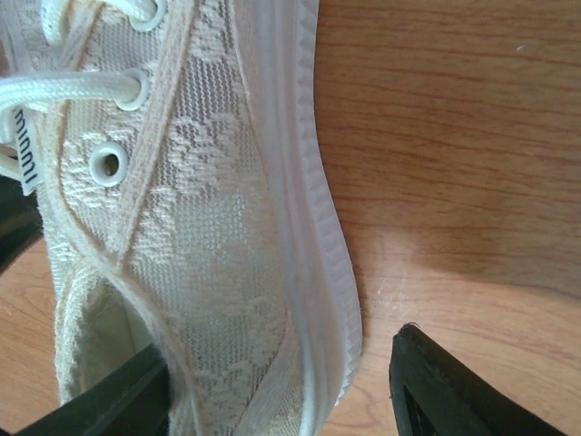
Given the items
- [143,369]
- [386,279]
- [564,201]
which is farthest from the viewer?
[386,279]

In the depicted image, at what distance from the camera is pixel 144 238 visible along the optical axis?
71 mm

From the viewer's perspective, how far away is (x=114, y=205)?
2.79 inches

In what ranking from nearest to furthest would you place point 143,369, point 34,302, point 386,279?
point 143,369 → point 386,279 → point 34,302

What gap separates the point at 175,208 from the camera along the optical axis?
0.071 metres

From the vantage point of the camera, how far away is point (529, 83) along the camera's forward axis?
0.310ft

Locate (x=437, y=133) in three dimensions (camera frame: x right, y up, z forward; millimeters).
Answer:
(44, 25, 106)

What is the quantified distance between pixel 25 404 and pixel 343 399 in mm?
237

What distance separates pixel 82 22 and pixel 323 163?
76 millimetres

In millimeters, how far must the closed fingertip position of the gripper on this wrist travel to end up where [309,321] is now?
7

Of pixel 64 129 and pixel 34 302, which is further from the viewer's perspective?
pixel 34 302

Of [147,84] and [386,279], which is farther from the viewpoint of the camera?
[386,279]

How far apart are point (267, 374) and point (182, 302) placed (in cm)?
2.7

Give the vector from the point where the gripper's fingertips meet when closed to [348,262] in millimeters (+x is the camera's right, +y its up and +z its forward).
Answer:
(19, 18, 28)

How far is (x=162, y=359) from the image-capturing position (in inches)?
2.77

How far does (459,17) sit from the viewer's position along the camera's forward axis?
3.80 inches

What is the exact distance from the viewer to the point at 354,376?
0.127m

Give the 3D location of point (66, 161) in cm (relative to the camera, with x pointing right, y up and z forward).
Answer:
(-4.7, 1.2, 7.3)

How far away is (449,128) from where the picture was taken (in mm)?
105

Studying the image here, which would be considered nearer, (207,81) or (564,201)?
(207,81)

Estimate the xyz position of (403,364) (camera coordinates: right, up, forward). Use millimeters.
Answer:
(26, -34, 82)

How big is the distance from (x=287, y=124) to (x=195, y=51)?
33mm

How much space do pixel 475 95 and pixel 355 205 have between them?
0.158 feet

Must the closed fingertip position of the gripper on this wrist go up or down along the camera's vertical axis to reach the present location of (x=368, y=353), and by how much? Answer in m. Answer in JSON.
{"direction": "down", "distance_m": 0.018}

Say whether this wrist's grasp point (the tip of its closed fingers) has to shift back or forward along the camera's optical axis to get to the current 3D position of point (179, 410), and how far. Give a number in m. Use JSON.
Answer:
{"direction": "back", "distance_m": 0.018}

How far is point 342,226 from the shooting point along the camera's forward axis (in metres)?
0.125
